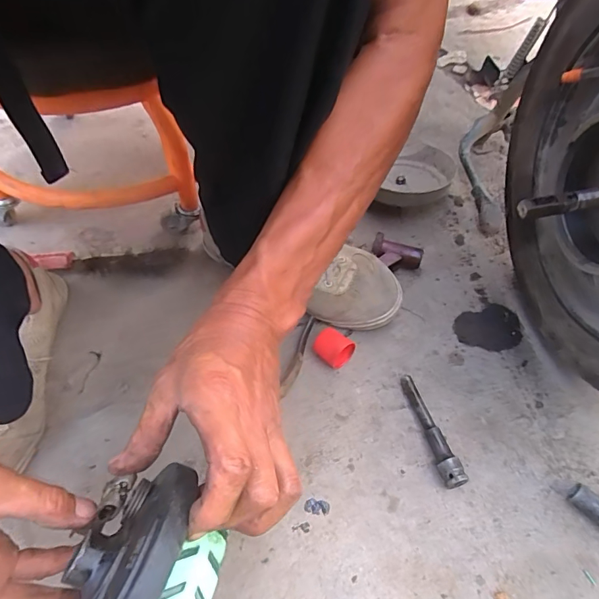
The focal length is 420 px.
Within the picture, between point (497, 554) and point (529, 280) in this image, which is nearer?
point (497, 554)

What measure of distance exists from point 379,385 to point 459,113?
0.577 m

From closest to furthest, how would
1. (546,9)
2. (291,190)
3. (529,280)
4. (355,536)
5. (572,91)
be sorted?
(291,190) → (355,536) → (572,91) → (529,280) → (546,9)

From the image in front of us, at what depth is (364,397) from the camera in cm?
44.0

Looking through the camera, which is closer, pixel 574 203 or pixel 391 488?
pixel 574 203

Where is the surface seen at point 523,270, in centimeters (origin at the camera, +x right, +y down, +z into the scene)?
(26.5, -3.2, 48.5)

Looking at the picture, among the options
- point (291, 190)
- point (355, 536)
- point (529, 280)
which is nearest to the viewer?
point (291, 190)

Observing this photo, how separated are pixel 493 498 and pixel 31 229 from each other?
25.16 inches

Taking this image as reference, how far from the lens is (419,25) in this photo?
298mm

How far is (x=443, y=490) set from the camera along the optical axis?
372 millimetres

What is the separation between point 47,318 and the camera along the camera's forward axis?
0.470 metres

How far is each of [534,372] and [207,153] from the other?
402 mm

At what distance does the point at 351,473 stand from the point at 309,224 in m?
0.238

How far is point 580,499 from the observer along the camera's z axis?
0.348 meters

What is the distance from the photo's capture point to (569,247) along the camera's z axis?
371 mm

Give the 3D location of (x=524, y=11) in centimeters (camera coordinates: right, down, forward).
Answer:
(52.1, -65.2, 101.5)

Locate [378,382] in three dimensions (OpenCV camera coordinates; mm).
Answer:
(89, 94, 451)

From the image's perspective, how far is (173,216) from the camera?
1.871ft

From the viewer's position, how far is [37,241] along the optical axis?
1.943 ft

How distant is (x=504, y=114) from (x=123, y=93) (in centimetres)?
53.0

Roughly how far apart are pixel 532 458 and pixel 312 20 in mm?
406

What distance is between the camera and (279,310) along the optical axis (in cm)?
30.8
